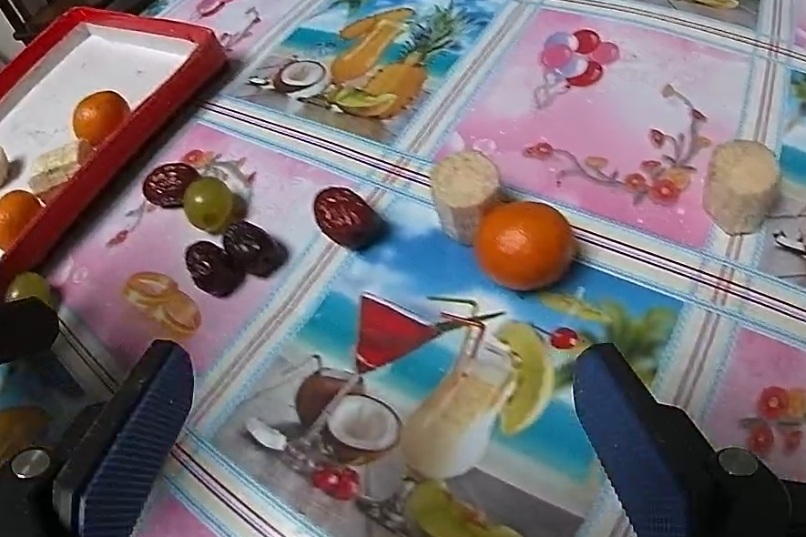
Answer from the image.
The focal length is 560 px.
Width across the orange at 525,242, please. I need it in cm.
Something like 3 cm.
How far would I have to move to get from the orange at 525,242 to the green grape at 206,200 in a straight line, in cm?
Looks like 14 cm.
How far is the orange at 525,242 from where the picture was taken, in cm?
I'd say 18 cm.
